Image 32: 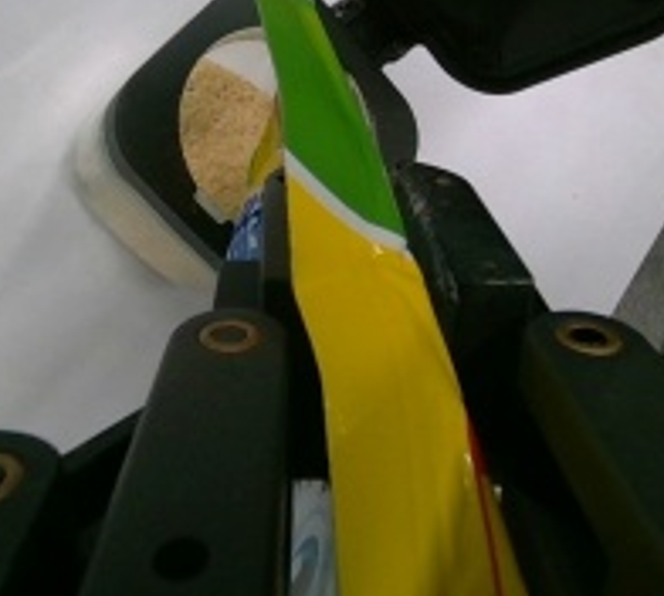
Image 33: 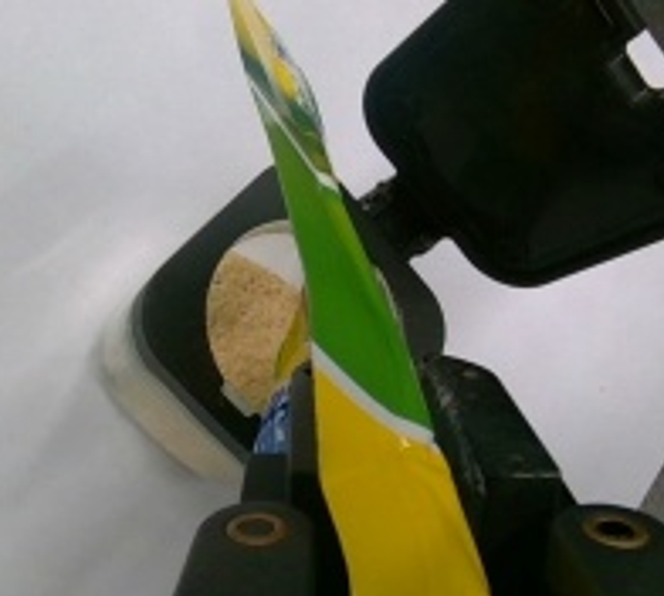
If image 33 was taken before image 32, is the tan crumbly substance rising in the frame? Yes.
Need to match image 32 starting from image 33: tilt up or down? Down.
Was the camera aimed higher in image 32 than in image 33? No.
